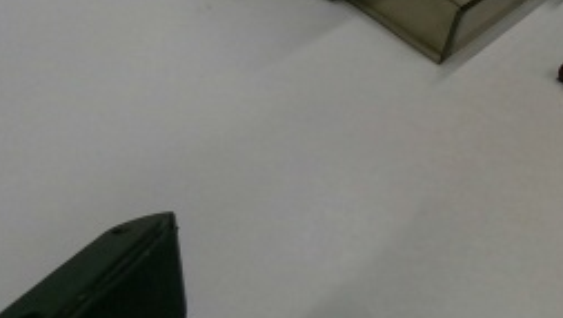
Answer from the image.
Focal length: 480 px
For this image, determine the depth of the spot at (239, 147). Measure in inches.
7.8 in

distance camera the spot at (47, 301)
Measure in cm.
6.4 cm

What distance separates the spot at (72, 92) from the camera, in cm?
22.1 cm

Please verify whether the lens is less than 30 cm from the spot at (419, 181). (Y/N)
Y

